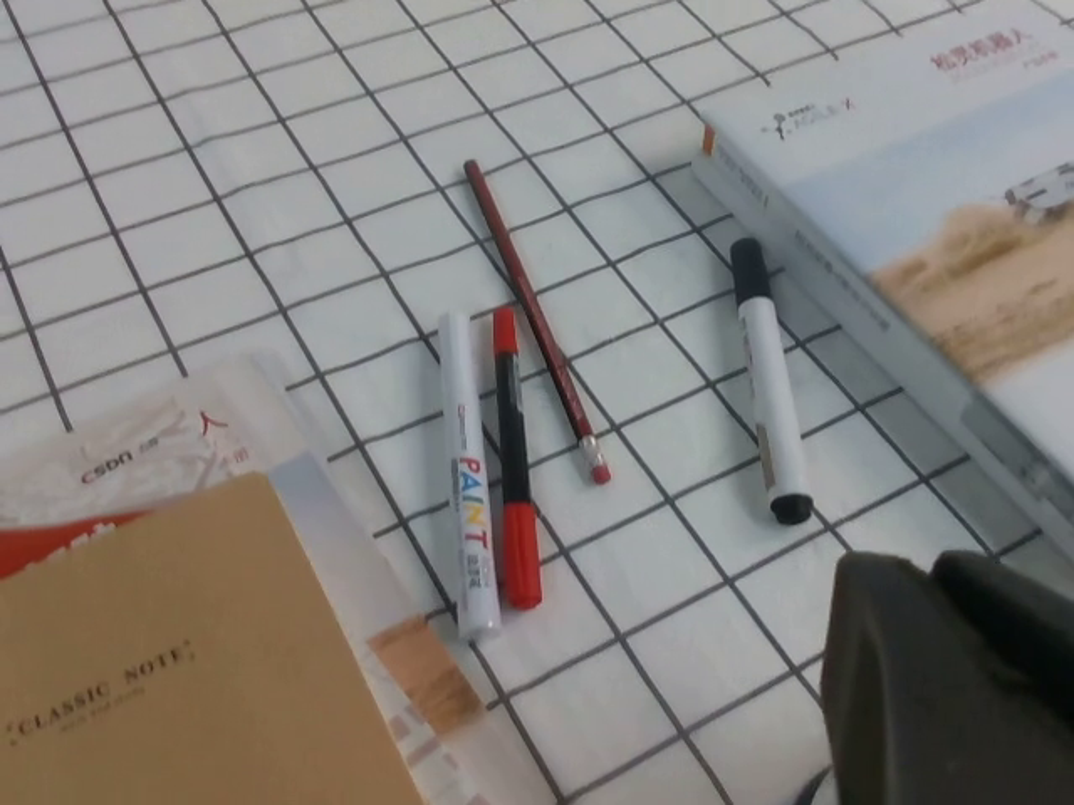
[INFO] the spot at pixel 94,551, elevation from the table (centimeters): 3
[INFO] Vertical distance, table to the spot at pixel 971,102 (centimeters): 3
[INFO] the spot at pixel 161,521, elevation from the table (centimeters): 4
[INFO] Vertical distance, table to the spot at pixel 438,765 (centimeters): 2
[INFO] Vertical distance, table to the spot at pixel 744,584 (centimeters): 0
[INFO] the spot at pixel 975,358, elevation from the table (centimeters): 4
